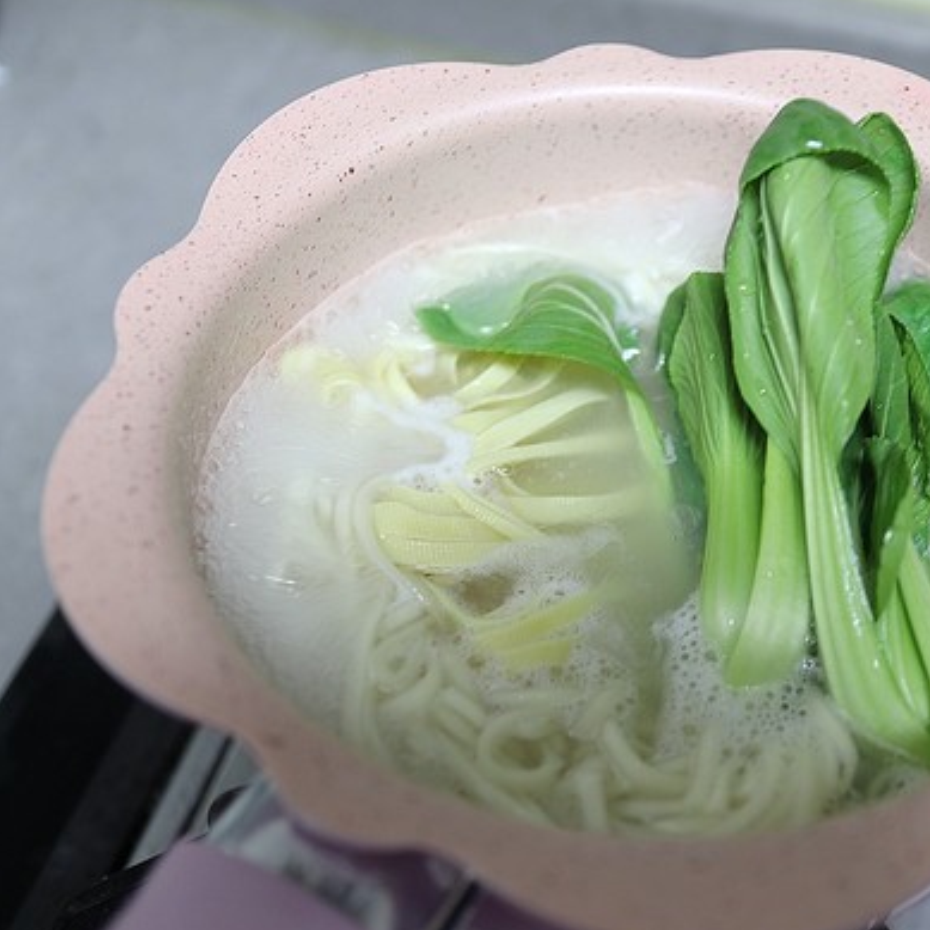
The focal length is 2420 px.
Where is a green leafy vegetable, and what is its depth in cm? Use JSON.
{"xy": [828, 421], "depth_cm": 44.1}
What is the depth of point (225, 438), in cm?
44.9
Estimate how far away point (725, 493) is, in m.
0.45
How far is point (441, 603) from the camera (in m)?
0.45
